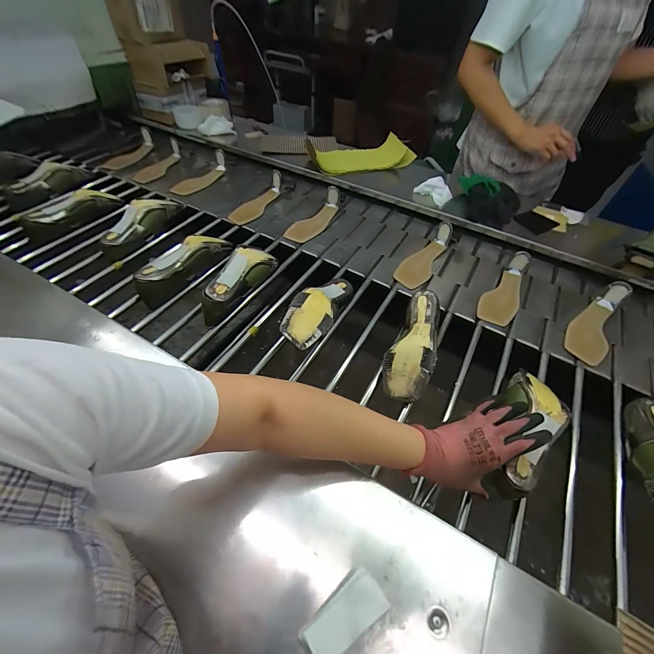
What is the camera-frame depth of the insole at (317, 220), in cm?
83.2
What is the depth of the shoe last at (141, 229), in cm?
74.0
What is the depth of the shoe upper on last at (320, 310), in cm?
59.8
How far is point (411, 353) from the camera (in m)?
0.53
